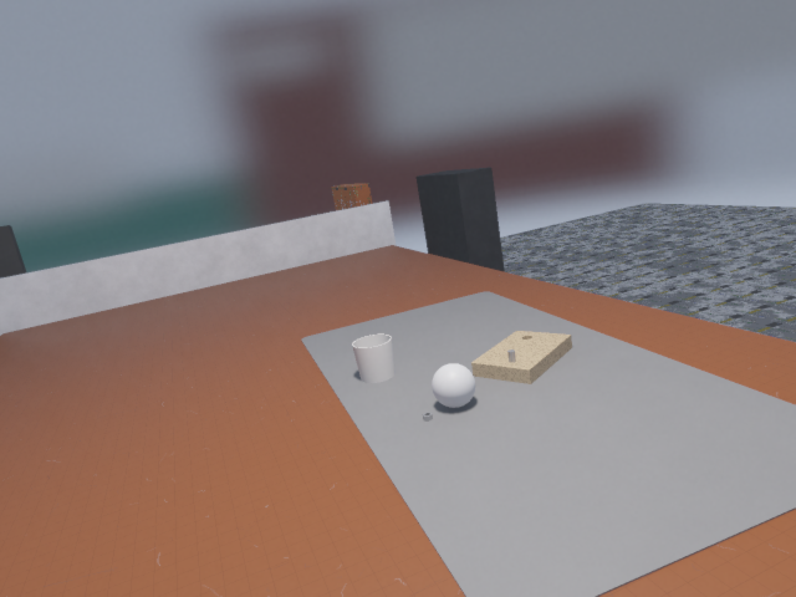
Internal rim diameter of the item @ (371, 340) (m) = 0.048 metres
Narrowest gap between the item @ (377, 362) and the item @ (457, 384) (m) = 0.104 metres
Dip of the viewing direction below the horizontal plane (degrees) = 14 degrees
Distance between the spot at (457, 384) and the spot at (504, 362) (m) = 0.100 metres
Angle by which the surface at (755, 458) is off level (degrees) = 0 degrees
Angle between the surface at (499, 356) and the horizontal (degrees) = 0 degrees
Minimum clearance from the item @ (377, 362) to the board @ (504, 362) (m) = 0.104 metres
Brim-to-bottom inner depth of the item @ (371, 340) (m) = 0.045 metres
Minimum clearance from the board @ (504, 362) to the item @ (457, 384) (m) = 0.050 metres
